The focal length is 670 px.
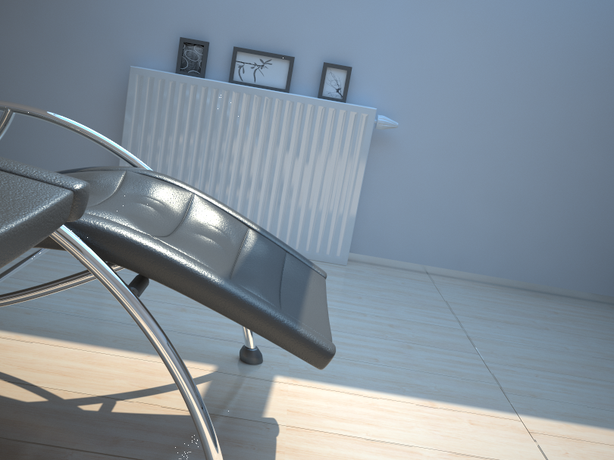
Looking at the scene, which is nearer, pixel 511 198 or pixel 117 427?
pixel 117 427

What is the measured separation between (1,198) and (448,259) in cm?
299

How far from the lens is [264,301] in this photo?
1.38 meters

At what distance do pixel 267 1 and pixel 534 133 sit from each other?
1479 millimetres

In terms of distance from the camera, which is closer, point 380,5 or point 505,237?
point 380,5

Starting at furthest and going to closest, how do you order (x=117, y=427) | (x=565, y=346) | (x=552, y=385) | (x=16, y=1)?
(x=16, y=1) > (x=565, y=346) > (x=552, y=385) > (x=117, y=427)

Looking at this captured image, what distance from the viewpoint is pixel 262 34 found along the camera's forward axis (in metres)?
3.28

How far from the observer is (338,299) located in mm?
2853

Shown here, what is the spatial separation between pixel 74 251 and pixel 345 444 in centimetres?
87

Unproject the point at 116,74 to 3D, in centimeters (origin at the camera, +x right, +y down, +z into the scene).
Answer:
(-95, -77, 332)

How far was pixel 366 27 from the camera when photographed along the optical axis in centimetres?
328

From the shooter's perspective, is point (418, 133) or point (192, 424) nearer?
point (192, 424)

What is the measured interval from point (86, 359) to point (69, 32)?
6.51ft

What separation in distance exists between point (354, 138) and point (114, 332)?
5.31ft

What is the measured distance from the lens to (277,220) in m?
3.36

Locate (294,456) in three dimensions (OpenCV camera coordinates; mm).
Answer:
(-30, 543, 1614)

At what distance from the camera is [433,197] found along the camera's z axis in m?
3.47

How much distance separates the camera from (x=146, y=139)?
3.27 meters

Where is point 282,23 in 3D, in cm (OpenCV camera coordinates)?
(-12, -101, 327)

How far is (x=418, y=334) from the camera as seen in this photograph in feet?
8.54

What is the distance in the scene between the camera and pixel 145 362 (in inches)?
77.2

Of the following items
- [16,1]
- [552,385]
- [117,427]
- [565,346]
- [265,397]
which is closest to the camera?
[117,427]

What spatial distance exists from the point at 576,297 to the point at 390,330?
58.4 inches
